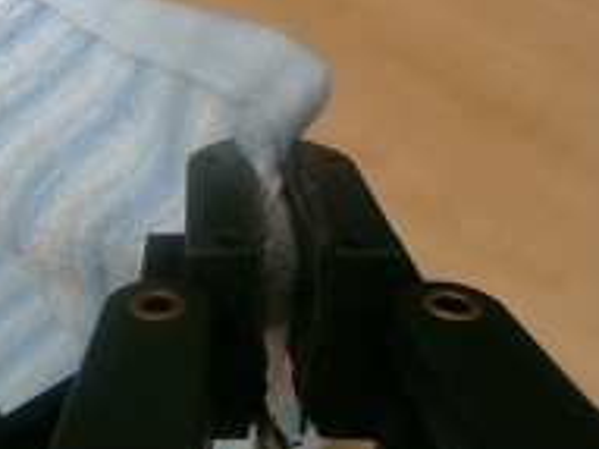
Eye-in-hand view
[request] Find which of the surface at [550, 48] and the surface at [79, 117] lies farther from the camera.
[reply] the surface at [550, 48]
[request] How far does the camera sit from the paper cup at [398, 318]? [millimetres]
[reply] paper cup not found
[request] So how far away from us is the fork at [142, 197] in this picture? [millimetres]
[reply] not in the image
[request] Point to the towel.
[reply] [4, 92]
